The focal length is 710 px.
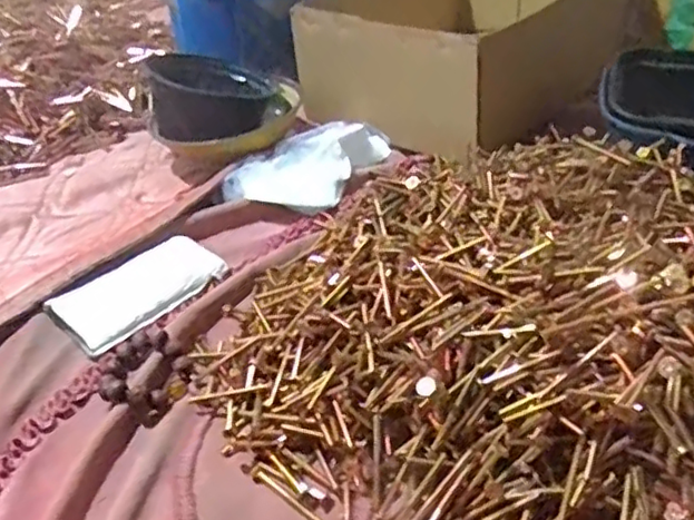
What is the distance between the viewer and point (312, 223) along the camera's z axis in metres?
0.78

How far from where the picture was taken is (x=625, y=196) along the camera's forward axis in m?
0.69

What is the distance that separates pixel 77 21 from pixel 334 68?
551 millimetres

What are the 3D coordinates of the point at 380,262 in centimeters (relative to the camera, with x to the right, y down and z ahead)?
(2.8, 0.2, 60.2)

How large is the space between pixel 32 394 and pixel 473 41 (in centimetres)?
56.0

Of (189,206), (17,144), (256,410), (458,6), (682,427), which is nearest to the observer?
(682,427)

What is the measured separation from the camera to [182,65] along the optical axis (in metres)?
0.90

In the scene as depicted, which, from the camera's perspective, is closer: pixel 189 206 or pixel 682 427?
pixel 682 427

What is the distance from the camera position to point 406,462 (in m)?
0.51

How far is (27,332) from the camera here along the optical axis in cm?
65.0

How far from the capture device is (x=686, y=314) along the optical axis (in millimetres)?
466

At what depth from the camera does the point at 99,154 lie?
3.093 feet

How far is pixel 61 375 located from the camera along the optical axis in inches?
24.19

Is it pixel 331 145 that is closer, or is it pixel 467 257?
pixel 467 257

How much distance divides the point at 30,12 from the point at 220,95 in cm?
56.8

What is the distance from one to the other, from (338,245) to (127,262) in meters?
0.22

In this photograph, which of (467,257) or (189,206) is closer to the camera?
(467,257)

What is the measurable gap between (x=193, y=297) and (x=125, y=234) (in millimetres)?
135

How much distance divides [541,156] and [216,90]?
40.6cm

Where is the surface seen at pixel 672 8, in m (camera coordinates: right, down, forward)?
(0.440, -0.341, 0.968)

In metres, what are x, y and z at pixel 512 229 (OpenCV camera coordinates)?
(0.153, -0.028, 0.659)

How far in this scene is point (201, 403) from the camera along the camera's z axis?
1.917ft

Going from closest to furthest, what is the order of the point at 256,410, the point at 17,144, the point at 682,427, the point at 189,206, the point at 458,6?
the point at 682,427, the point at 256,410, the point at 189,206, the point at 17,144, the point at 458,6
